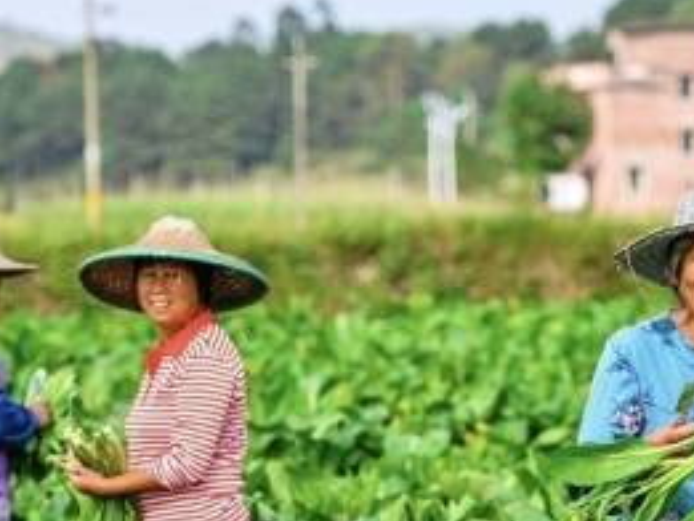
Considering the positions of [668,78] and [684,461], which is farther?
[668,78]

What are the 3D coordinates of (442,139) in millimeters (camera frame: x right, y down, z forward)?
(3654, -4613, 79330)

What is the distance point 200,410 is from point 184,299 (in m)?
0.29

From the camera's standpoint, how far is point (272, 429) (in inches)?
354

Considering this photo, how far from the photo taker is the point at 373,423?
31.0 ft

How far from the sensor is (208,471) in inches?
195

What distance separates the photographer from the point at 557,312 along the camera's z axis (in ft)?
57.1

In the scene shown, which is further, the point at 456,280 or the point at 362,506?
the point at 456,280

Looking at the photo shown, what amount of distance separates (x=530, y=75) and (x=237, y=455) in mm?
69140

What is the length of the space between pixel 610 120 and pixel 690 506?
208 ft

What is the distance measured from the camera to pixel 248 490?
7793 mm

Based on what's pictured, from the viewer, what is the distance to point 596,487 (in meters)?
3.87

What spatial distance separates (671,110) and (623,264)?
210 ft

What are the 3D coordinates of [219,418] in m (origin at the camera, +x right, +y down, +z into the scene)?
(-0.30, 0.37, 4.92)

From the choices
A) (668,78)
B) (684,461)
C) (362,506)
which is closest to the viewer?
(684,461)

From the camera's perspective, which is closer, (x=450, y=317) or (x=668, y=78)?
(x=450, y=317)

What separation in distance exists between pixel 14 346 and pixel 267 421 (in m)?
4.93

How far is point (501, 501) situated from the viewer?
712 centimetres

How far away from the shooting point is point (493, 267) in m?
24.8

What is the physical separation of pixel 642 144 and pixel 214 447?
62659 mm

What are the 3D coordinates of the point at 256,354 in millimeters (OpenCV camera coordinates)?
(-560, 588, 12975)

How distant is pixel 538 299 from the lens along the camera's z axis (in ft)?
78.6

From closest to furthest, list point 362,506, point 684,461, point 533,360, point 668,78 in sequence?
point 684,461 < point 362,506 < point 533,360 < point 668,78
